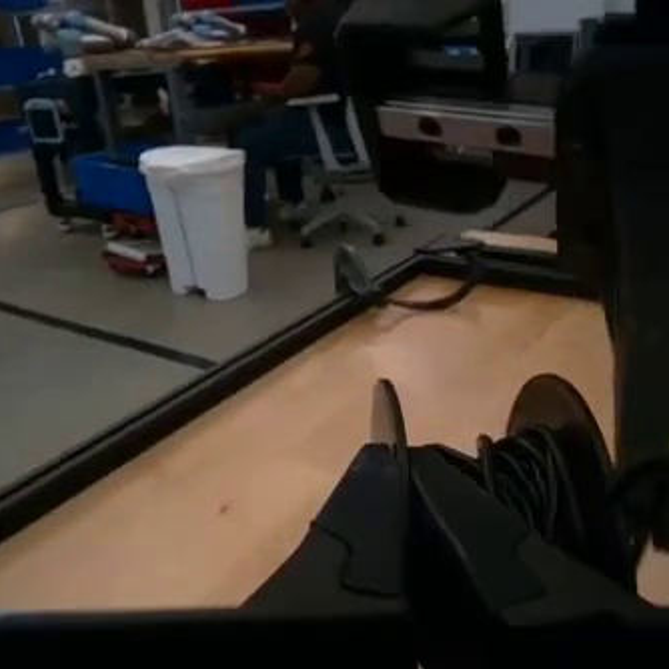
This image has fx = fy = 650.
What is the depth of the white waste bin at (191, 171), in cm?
286.3
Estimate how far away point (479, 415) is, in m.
0.456
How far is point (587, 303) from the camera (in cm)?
62.3
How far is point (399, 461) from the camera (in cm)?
9.8
